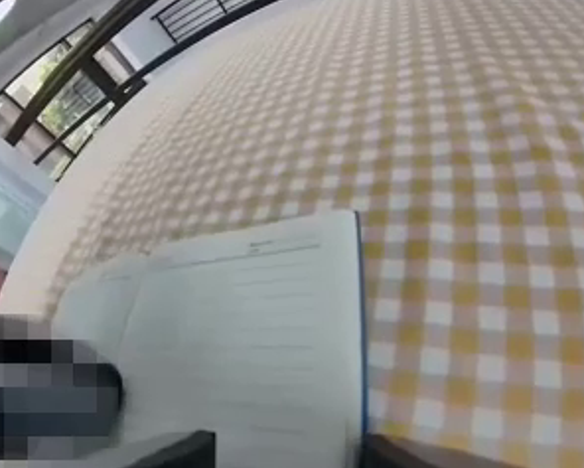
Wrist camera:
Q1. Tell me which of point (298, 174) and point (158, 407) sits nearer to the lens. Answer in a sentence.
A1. The nearer one is point (158, 407).

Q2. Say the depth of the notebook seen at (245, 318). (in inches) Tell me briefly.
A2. 5.9 inches or so.

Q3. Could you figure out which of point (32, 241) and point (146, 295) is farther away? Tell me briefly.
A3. Probably point (32, 241).

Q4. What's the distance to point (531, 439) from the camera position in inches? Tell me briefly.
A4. Around 2.8 inches.

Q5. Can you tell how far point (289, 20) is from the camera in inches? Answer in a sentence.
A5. It's roughly 18.2 inches from the lens.

